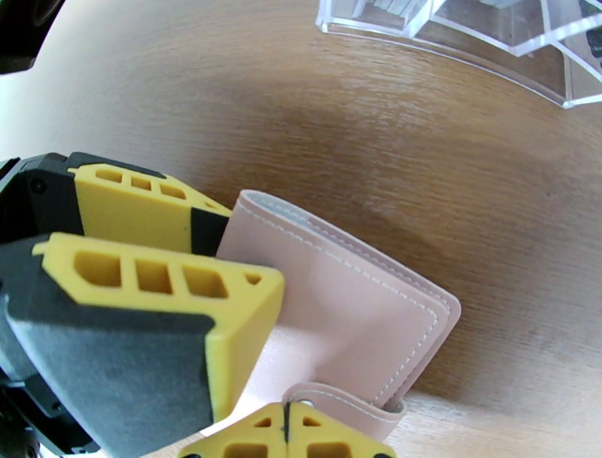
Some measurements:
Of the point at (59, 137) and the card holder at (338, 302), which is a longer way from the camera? point at (59, 137)
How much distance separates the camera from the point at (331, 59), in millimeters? 94
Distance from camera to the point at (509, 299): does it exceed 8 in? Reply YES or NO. NO
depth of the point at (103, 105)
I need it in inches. 5.5
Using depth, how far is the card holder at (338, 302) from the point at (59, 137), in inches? 8.4
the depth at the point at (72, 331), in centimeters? 4.1
